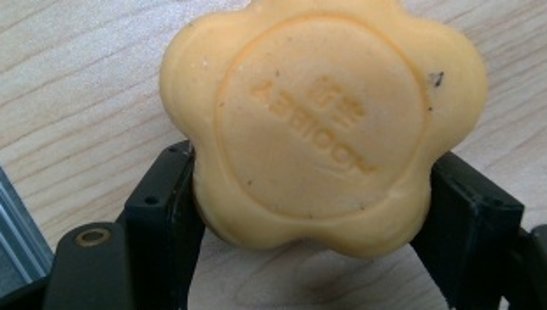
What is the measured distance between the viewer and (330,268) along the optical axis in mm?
113

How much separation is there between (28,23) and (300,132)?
0.294ft

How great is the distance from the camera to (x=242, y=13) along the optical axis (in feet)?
0.202

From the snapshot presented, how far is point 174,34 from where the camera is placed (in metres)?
0.101

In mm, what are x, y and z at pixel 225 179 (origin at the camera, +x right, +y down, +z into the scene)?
(-8, 4, 63)

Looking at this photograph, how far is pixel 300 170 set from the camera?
0.062m

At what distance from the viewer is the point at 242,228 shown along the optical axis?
2.59 inches

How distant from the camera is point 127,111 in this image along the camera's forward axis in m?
0.107

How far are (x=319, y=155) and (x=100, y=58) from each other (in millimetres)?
74

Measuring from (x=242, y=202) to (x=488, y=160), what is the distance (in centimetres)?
7.5

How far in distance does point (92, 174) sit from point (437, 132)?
3.73 inches

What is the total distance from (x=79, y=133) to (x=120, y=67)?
2.3cm

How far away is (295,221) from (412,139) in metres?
0.023

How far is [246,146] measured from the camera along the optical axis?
0.061 metres

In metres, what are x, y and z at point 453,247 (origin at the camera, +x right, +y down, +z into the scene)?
(0.035, 0.018, 0.073)

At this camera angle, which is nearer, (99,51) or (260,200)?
(260,200)

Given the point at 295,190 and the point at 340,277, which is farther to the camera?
the point at 340,277

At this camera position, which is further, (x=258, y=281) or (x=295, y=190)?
(x=258, y=281)

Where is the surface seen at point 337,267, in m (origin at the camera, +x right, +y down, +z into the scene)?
(0.019, 0.033, 0.113)

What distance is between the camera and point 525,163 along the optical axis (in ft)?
0.339

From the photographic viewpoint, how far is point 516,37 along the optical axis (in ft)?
0.318
